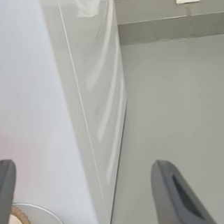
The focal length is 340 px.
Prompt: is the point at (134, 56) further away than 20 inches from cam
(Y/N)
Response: Y

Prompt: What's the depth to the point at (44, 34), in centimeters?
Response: around 32.1 centimeters

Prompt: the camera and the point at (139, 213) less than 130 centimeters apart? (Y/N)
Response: Y

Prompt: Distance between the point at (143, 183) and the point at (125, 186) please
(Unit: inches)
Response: around 1.4 inches

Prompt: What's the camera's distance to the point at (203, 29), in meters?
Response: around 1.061 meters

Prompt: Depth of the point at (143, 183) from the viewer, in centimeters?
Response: around 63.0 centimeters

